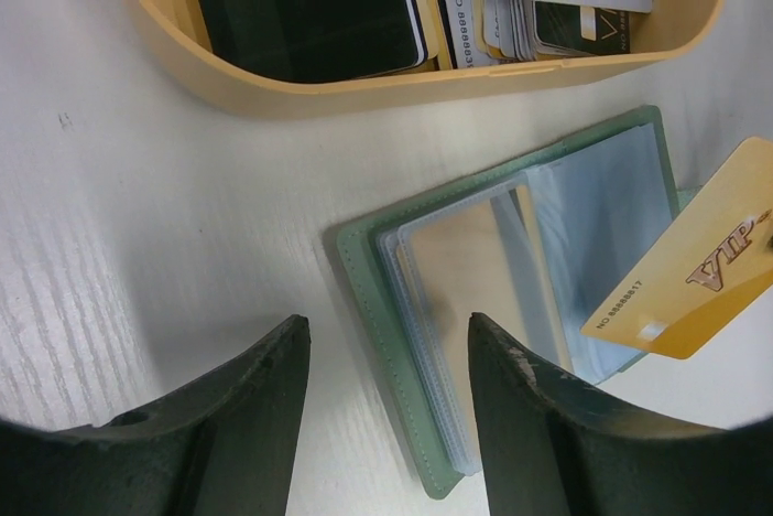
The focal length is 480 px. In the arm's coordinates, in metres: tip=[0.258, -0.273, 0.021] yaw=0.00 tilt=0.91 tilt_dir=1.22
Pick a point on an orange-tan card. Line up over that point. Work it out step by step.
Orange-tan card: at (707, 269)
Going straight down, the gripper lands at: (376, 321)
Gap right in the image ≈ 0.107 m
Gap up in the image ≈ 0.015 m
Image right, in the arm's axes = (cos(yaw), sin(yaw)) = (cos(0.00), sin(0.00)) = (1.000, 0.000)
Image up, in the arm's axes = (-sin(yaw), cos(yaw)) = (0.000, 1.000)
Move = gap right × image right + gap up × image up = 0.107 × (1.000, 0.000) + 0.015 × (0.000, 1.000) = (0.107, 0.015) m
New position = tip + move = (0.258, -0.273) + (0.107, 0.015) = (0.365, -0.258) m
Length of the move = √(0.107² + 0.015²) = 0.108 m
Already lined up (within 0.02 m)? 0.108 ≥ 0.02, so no
